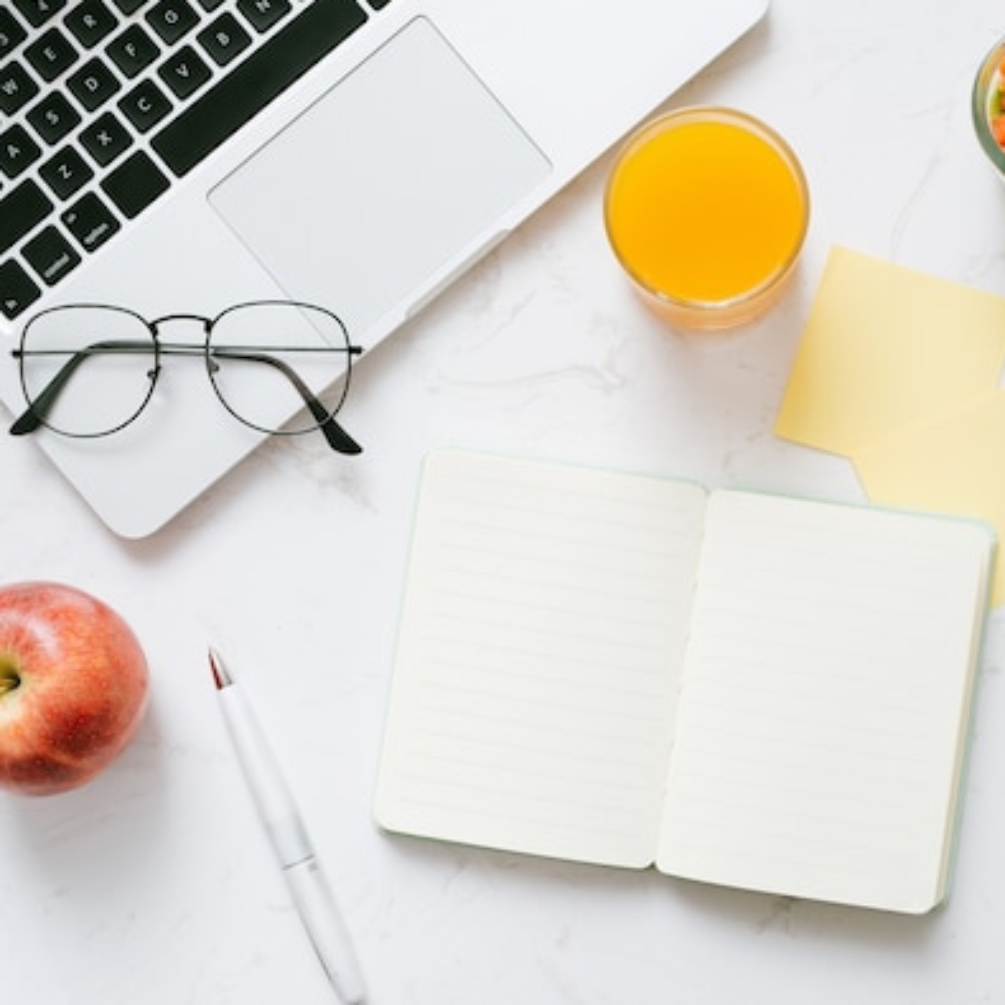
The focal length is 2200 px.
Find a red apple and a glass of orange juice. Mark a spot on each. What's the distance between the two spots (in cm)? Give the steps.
Red apple: pixel (36, 685), depth ≈ 80.9 cm
Glass of orange juice: pixel (706, 214), depth ≈ 82.3 cm
Gap in the image plane ≈ 30.2 cm
Depth gap = 82.3 - 80.9 = 1.4 cm
Total distance = √(gap in the image plane² + depth gap²) = √(30.2² + 1.4²) = 30.2 cm
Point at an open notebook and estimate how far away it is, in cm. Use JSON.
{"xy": [685, 680], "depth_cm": 84.6}
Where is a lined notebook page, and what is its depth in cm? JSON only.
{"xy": [825, 703], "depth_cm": 84.2}
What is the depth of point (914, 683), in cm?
83.9
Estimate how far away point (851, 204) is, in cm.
85.3
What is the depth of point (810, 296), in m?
0.854
